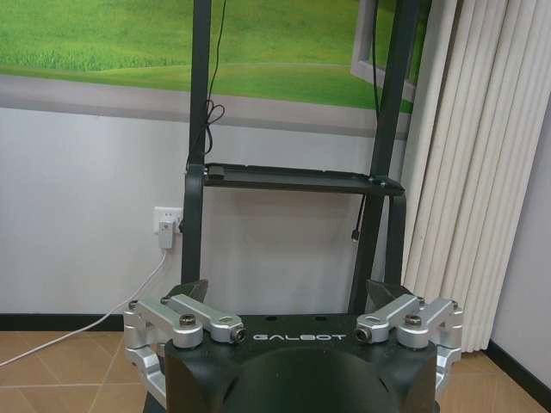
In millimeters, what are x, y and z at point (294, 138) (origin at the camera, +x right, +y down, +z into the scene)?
(68, -211, 1011)

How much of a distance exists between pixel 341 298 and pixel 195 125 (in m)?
0.76

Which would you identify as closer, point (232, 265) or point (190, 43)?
point (190, 43)

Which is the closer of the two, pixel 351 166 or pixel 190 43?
pixel 190 43

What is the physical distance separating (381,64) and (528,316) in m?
0.88

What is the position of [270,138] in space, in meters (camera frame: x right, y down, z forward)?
(-0.002, -0.210, 1.002)

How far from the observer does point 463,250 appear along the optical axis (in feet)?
3.33

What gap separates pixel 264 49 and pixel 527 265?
1.01m

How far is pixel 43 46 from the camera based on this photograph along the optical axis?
864 mm

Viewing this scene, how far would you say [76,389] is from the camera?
0.86 metres

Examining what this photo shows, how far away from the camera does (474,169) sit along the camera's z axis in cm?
95.6

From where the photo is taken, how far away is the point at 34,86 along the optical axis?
885 mm

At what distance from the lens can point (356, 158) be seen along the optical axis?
1.05 m

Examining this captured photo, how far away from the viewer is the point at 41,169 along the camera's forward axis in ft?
3.09

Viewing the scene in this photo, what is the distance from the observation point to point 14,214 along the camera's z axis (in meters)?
0.96

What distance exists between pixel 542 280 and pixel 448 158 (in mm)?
458

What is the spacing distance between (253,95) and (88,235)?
0.65 meters

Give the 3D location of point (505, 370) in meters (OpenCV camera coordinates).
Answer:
(0.751, 0.520, 1.070)

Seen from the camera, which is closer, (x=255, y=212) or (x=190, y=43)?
(x=190, y=43)

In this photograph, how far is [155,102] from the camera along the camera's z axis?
935 mm

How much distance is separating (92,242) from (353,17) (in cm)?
100.6
